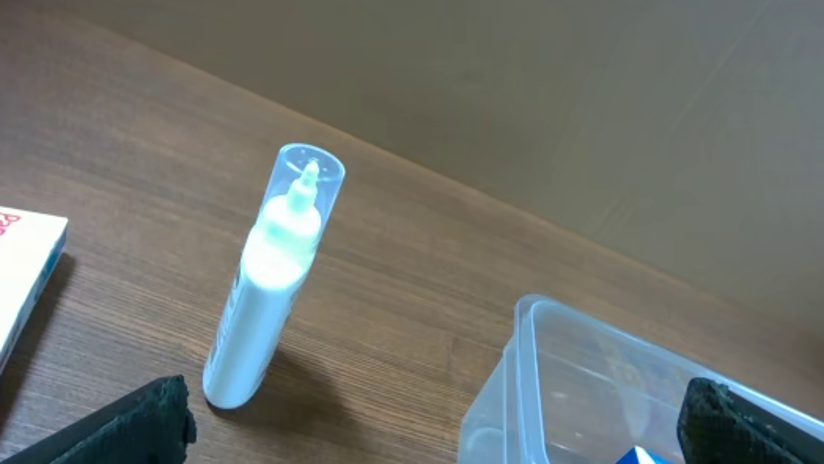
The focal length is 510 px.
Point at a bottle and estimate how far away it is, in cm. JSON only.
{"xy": [305, 180], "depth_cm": 22.1}
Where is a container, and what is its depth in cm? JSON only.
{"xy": [579, 401], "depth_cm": 31.3}
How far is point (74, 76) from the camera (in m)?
0.447
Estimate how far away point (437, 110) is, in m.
0.578
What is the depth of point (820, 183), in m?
0.599
